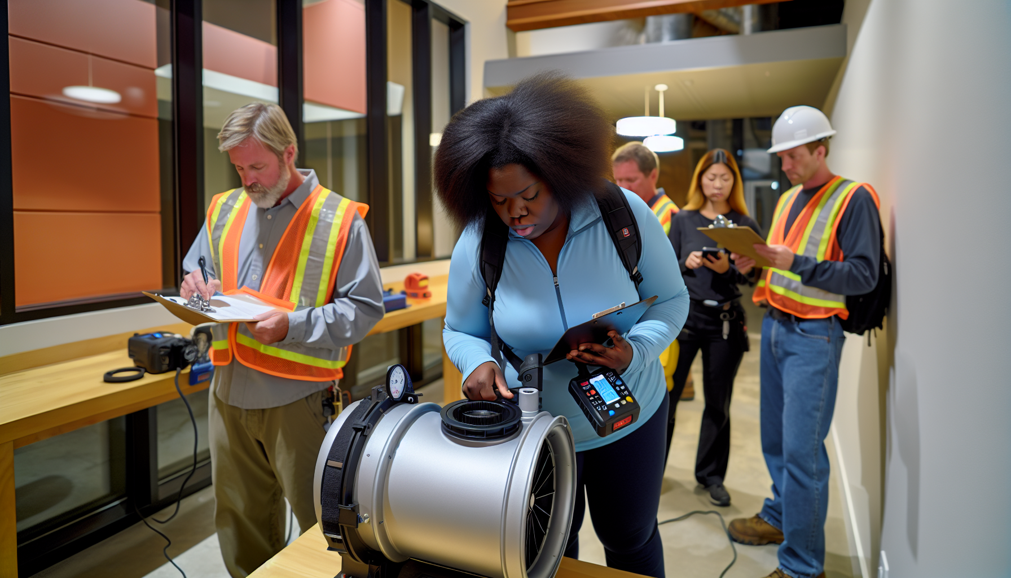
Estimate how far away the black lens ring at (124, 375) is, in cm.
190.8
